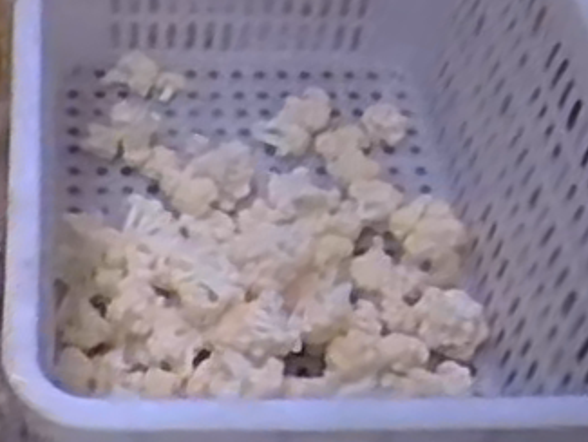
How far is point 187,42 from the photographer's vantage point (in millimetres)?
1107

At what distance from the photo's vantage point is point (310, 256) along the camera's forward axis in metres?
0.884

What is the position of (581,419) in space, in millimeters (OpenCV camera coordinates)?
(131, 91, 581)

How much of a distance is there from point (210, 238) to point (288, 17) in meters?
0.270

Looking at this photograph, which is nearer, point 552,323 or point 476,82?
point 552,323

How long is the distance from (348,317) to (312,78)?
0.313m

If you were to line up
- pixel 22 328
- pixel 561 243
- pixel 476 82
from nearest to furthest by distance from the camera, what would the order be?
pixel 22 328 → pixel 561 243 → pixel 476 82

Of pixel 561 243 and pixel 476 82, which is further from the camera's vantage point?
pixel 476 82

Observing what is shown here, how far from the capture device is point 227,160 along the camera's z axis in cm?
100.0

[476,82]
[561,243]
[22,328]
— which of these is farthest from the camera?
[476,82]

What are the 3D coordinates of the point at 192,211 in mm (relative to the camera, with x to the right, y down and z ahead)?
(-81, -8, 965)

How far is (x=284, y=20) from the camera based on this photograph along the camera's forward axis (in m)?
1.114

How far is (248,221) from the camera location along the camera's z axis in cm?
98.0

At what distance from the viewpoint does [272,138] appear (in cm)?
106.4

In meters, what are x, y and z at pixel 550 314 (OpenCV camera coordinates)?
(0.169, 0.061, 0.835)

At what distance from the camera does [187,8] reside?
42.59 inches

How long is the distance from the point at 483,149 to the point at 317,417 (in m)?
0.452

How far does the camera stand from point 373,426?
559 millimetres

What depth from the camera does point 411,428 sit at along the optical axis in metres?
0.564

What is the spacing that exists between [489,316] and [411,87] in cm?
29.0

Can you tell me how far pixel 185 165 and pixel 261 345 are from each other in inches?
8.83

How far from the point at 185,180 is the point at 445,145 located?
0.233 meters
